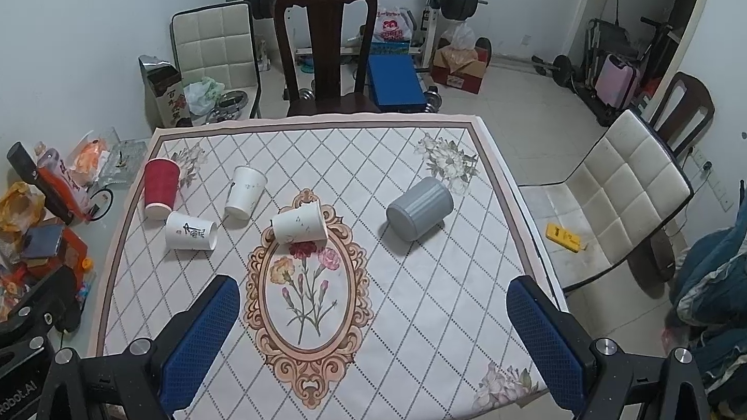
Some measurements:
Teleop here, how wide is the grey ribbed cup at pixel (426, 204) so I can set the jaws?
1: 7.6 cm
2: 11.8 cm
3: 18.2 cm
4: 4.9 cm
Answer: 1
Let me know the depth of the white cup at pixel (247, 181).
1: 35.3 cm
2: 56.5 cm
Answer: 2
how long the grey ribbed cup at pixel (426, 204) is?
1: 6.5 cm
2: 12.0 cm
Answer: 2
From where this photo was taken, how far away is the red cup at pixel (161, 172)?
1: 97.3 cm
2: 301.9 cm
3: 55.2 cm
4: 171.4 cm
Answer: 3
